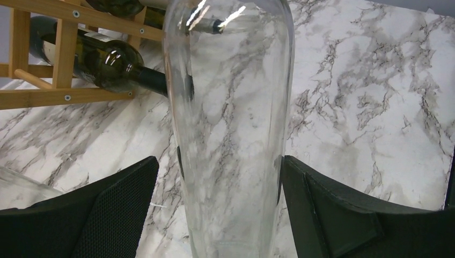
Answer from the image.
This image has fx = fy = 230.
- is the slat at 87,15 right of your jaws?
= no
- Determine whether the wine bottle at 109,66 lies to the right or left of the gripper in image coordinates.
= left
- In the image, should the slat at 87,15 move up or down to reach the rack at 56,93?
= down
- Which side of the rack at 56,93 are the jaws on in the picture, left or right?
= right
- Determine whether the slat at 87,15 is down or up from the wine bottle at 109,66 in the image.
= up
